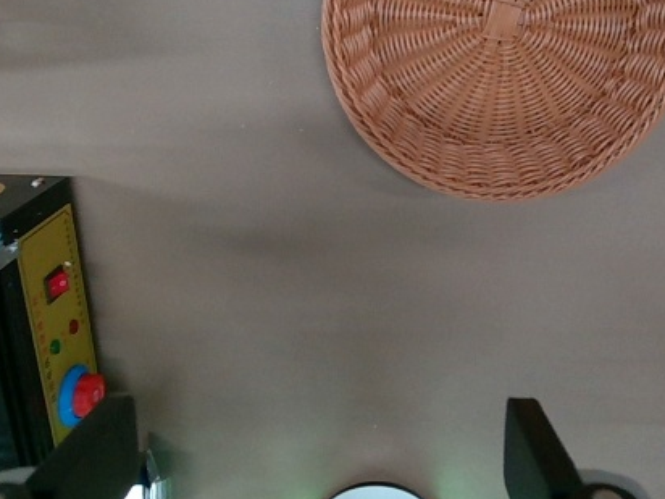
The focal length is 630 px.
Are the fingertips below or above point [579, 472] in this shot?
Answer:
Above
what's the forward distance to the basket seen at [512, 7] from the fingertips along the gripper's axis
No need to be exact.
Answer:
39 cm
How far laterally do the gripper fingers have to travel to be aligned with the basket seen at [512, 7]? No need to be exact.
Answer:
Right: 13 cm
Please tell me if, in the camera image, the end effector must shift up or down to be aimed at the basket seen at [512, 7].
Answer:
Up
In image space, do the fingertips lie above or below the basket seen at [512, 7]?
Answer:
Below
